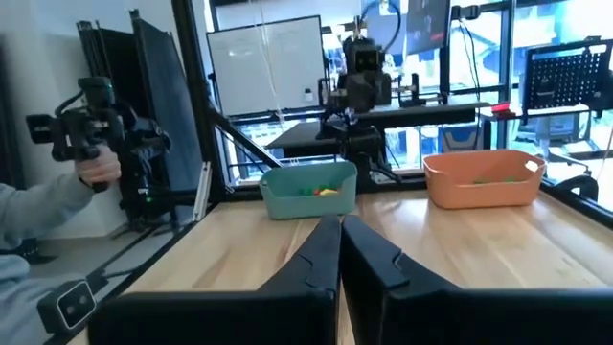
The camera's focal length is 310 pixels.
Set the gripper width for the teal tray at column 285, row 182: how wide is it? Report lengths in mm. Digits only.
Answer: 186
How far away from the viewer does the teal tray at column 285, row 182 sit? Report lengths in mm. Digits only.
Answer: 729
At what distance from the camera does the orange tray at column 496, row 185 appear? Report lengths in mm. Digits only.
Answer: 561
